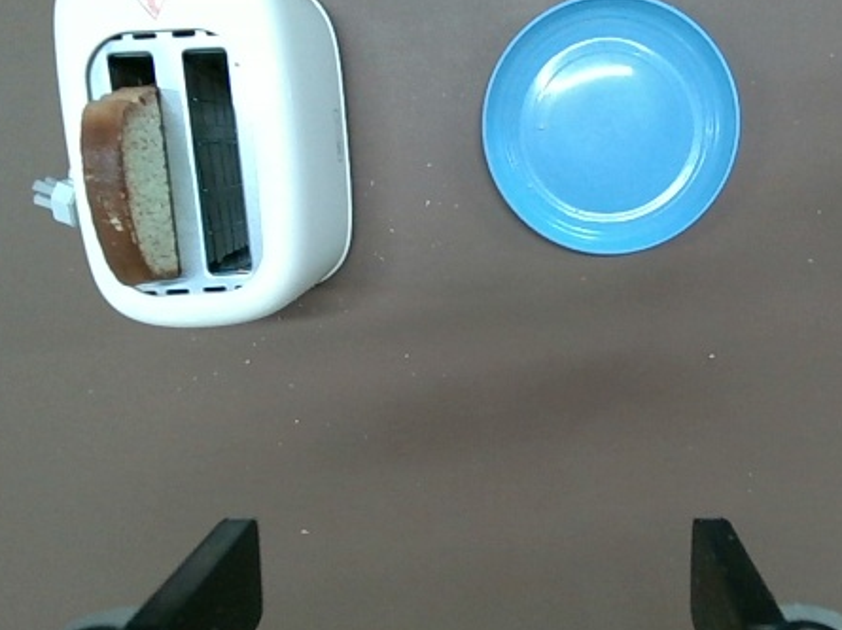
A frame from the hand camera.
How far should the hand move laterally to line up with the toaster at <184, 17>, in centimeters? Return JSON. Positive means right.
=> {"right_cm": -18.0}
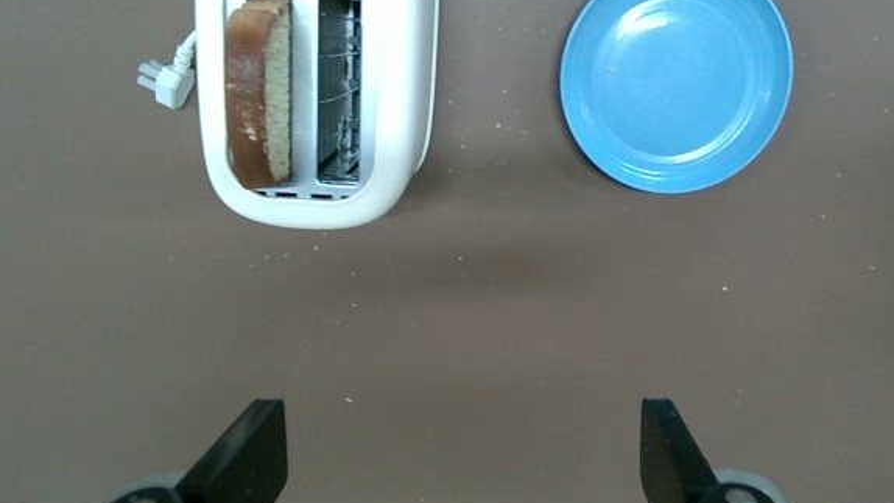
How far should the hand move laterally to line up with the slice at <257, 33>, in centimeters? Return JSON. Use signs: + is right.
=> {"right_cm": -11.4}
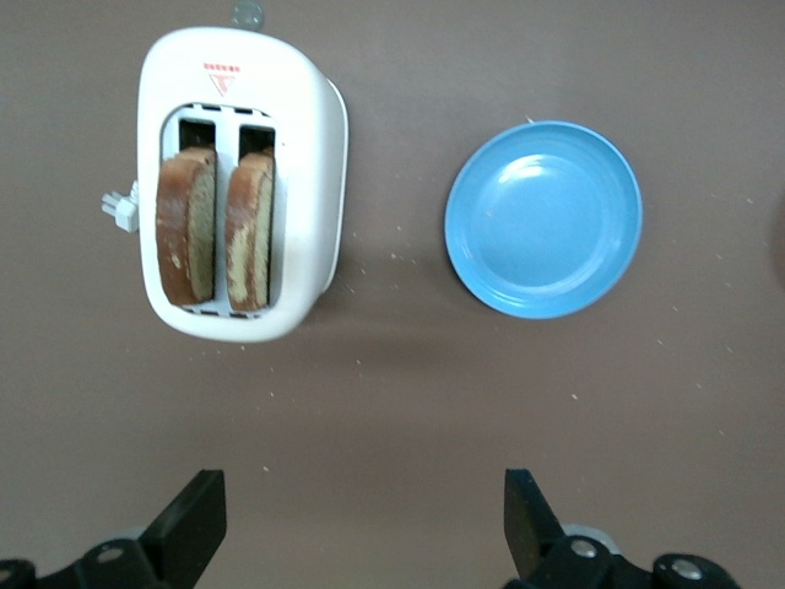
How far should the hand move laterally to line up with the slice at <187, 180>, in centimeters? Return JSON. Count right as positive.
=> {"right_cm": -11.8}
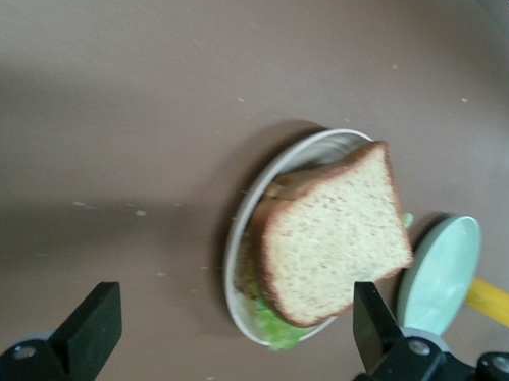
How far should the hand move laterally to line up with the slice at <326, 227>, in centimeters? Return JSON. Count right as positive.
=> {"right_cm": 5.8}
